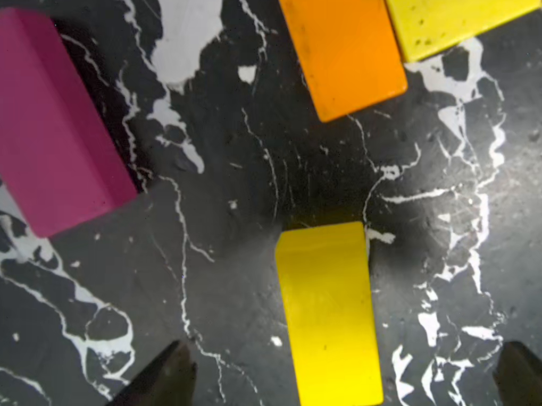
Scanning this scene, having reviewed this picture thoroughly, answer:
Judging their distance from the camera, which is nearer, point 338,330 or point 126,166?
point 338,330

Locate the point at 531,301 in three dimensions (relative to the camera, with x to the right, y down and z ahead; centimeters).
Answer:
(9.9, 3.6, 12.3)

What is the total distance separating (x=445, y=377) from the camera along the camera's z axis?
13.9 centimetres

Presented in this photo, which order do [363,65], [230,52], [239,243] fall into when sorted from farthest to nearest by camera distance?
[239,243] > [230,52] > [363,65]

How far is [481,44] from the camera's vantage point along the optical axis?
0.099 m

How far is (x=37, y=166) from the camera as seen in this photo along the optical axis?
0.415ft

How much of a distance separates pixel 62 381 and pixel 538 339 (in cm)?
18.9

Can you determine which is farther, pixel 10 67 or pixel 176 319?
pixel 176 319

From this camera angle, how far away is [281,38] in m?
0.112

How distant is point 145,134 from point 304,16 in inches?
2.65

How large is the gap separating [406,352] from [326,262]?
61 mm

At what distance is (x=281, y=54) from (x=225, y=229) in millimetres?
61

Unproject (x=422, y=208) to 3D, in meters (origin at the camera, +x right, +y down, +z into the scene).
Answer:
(0.054, 0.002, 0.120)

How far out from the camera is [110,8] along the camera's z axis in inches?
4.77

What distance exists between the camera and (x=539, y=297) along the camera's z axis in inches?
4.78

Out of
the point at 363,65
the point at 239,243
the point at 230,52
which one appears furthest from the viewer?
the point at 239,243

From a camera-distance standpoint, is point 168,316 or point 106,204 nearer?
point 106,204

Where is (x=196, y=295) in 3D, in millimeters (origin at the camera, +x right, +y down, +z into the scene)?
(-26, 32, 148)

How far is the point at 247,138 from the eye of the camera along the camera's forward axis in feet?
0.410

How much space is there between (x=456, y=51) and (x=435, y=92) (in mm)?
14

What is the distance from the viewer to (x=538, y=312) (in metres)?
0.123

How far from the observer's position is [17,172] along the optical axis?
0.421ft

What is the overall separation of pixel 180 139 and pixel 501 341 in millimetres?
140
